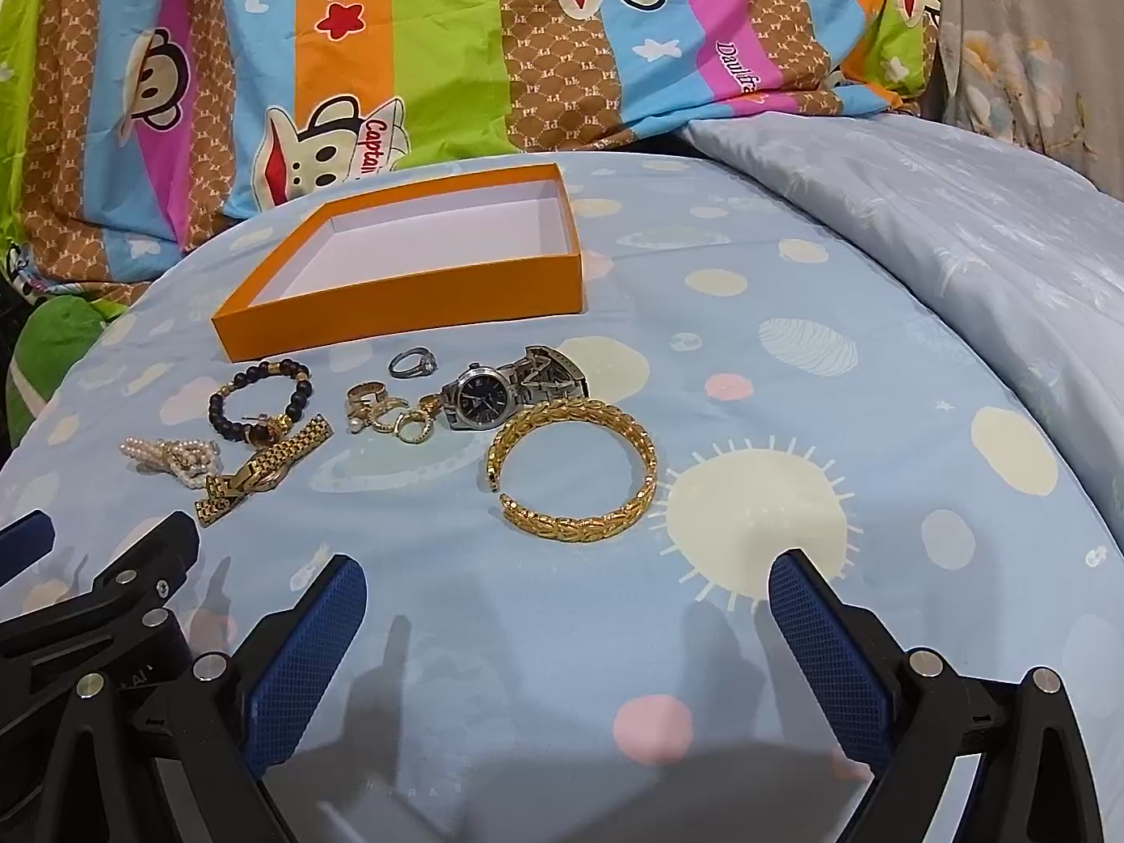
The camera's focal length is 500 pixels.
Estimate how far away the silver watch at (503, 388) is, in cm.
19.4
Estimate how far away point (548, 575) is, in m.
0.142
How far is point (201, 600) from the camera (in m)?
0.134
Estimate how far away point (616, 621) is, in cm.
12.9
